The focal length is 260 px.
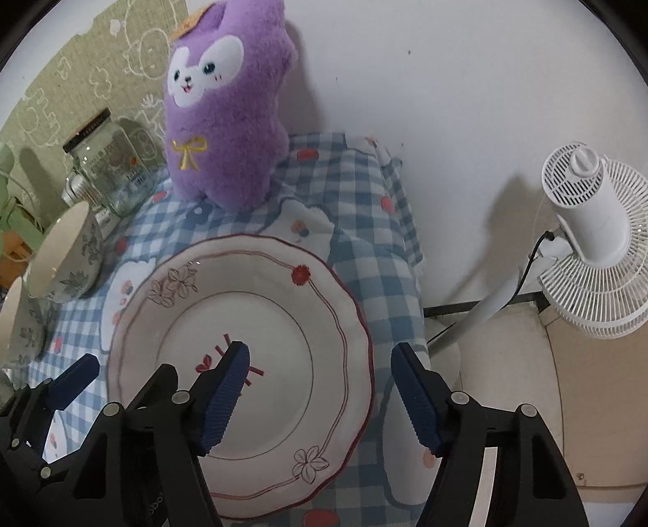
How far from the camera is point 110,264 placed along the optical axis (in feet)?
0.70

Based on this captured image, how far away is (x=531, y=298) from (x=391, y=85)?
1070 mm

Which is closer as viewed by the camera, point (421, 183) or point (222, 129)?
point (222, 129)

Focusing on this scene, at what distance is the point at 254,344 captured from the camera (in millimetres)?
152

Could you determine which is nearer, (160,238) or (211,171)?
(211,171)

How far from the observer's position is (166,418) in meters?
0.06

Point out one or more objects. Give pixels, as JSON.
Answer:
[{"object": "white fan", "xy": [595, 241]}]

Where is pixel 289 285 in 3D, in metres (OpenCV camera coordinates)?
(-0.021, 0.013, 0.155)

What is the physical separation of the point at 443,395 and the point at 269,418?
10.2 centimetres

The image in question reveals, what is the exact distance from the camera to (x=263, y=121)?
0.590ft

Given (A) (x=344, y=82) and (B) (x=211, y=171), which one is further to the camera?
(A) (x=344, y=82)

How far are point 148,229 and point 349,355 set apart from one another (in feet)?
0.82

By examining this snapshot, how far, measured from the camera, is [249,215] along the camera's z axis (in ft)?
0.72

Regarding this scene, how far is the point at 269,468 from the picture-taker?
100 millimetres

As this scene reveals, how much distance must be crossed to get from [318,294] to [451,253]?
49.2 centimetres

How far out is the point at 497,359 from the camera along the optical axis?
75.8 cm

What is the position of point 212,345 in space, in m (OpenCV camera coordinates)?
(-0.075, 0.054, 0.153)

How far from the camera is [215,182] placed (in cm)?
19.9
